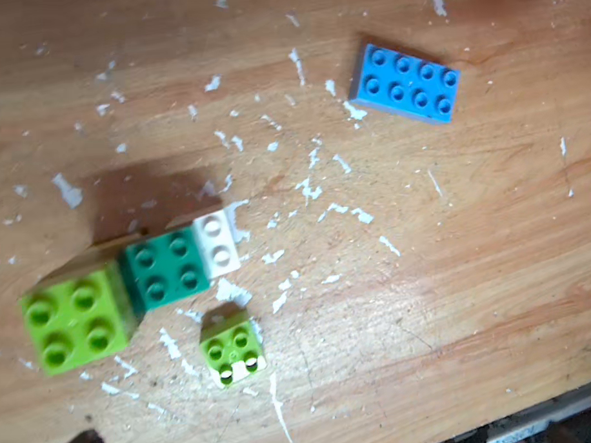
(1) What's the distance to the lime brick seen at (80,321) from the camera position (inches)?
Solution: 6.6 inches.
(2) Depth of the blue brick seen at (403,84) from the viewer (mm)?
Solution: 268 millimeters.
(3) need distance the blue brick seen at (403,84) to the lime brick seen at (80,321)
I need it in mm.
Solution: 208 millimeters.
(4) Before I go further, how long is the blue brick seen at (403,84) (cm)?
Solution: 6.5 centimeters.
